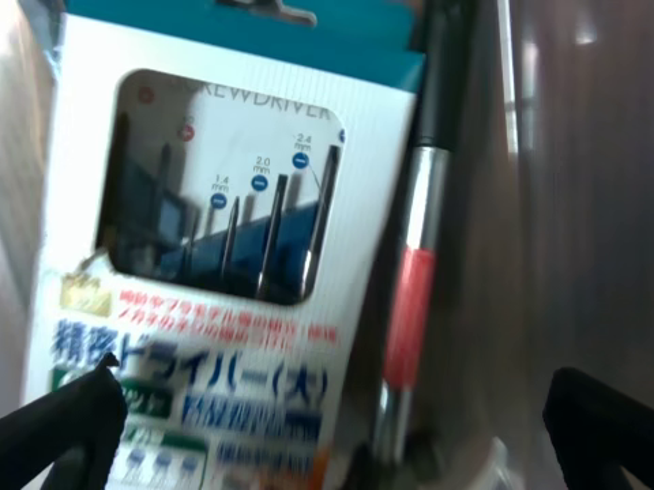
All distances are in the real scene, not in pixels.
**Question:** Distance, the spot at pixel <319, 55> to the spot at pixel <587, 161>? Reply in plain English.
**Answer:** Estimated: 95 millimeters.

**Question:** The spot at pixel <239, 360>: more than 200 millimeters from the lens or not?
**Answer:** No

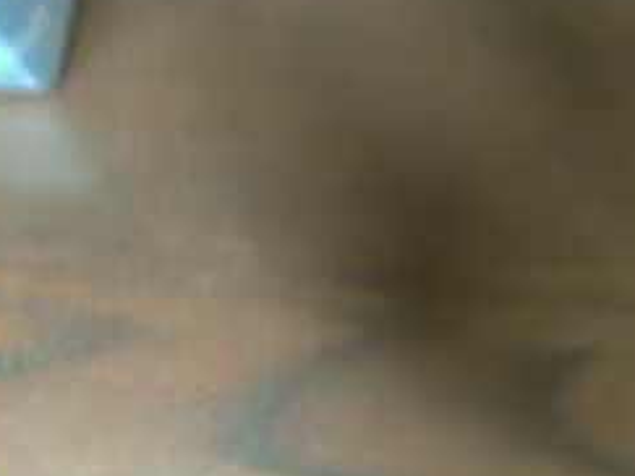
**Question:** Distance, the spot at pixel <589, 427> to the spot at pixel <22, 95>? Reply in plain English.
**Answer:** Estimated: 230 millimeters.

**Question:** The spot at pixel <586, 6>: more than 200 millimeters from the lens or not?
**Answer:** Yes

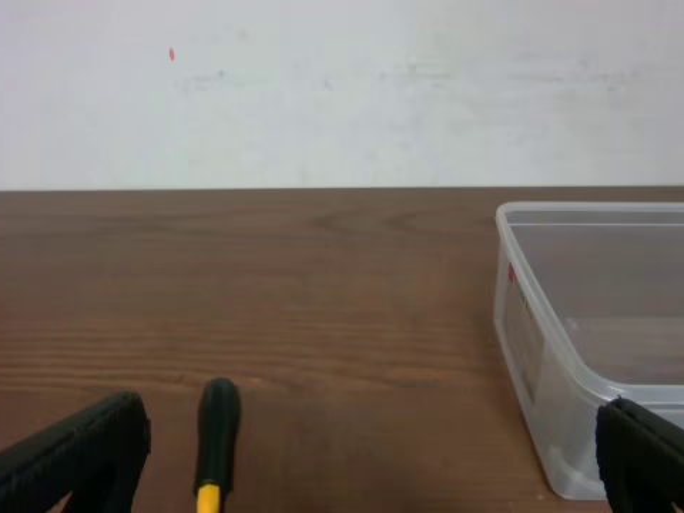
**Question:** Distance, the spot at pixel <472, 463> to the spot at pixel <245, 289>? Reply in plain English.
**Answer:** Estimated: 244 millimeters.

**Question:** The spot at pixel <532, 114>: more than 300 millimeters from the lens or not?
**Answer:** Yes

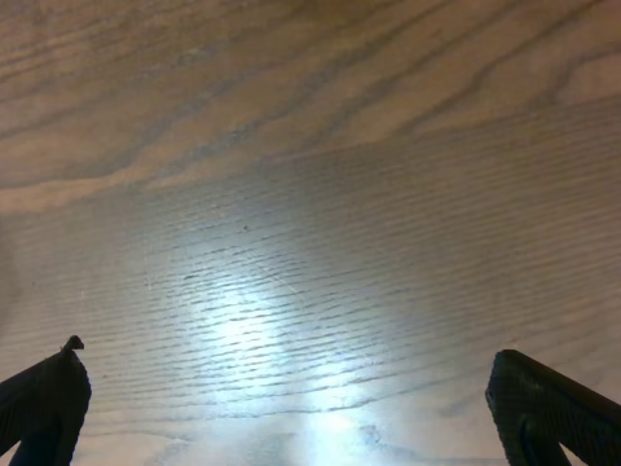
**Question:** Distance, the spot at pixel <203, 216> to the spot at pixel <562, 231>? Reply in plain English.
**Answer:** Estimated: 196 millimeters.

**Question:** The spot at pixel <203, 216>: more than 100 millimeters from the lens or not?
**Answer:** Yes

